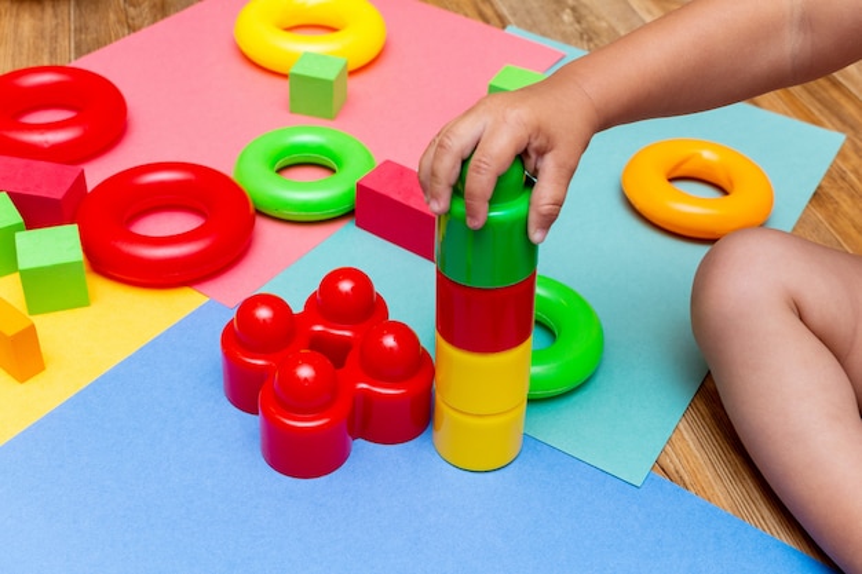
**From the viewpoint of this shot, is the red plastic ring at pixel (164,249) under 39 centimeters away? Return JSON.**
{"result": false}

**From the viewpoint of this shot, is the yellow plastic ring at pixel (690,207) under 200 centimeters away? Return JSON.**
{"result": true}

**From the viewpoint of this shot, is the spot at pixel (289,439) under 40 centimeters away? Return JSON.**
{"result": false}

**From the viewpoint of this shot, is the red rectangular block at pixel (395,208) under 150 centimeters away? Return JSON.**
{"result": true}

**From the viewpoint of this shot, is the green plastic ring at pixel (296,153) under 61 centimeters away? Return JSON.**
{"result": false}

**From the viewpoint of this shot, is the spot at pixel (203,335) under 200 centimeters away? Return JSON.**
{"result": true}

